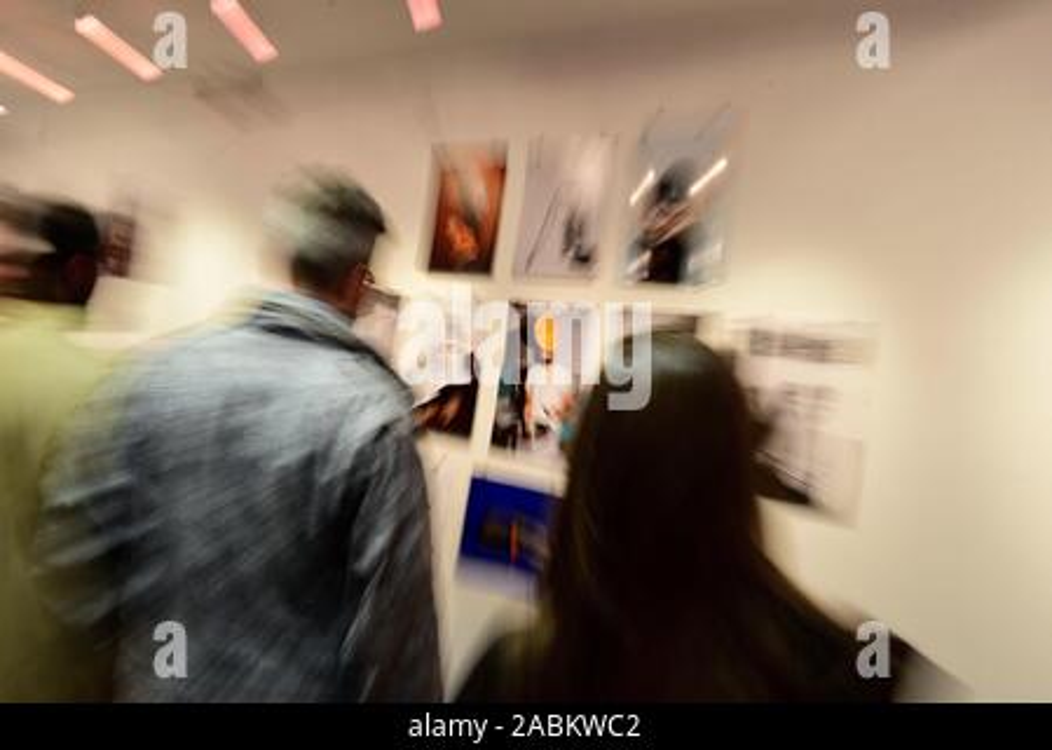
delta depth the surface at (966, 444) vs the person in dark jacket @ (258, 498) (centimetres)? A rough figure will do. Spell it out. fifty-eight centimetres
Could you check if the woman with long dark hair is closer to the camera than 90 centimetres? no
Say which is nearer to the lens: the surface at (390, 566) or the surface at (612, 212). the surface at (390, 566)
